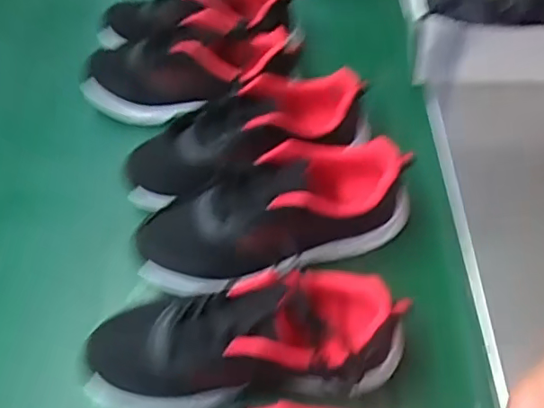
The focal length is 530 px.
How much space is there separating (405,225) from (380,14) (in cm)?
35.9

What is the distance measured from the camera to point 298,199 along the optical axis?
0.436 metres

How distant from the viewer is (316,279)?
16.82 inches

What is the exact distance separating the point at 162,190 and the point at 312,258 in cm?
17.0

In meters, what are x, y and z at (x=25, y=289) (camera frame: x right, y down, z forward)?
(-0.231, 0.081, 0.499)

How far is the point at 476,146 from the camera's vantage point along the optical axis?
0.655 m

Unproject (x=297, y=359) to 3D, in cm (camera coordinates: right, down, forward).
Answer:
(1.8, 11.0, 37.7)

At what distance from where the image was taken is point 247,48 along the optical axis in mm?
609

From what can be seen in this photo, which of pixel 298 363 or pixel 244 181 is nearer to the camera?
pixel 298 363

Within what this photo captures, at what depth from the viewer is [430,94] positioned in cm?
62.1

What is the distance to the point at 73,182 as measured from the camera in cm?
56.8

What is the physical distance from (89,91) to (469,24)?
1.446 feet

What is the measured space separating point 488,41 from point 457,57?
3.5 centimetres

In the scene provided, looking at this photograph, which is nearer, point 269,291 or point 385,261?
point 269,291

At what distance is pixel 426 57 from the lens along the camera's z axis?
0.576 metres

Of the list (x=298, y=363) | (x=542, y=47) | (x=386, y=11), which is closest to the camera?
(x=298, y=363)

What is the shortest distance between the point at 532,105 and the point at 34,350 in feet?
1.939

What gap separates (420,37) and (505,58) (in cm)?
9.7

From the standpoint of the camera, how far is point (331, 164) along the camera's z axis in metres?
0.503

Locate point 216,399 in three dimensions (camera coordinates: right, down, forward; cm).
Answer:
(-4.4, 15.4, 41.8)

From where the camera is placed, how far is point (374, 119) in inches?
24.21

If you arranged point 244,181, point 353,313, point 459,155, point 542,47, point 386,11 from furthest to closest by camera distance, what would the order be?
1. point 386,11
2. point 459,155
3. point 542,47
4. point 244,181
5. point 353,313
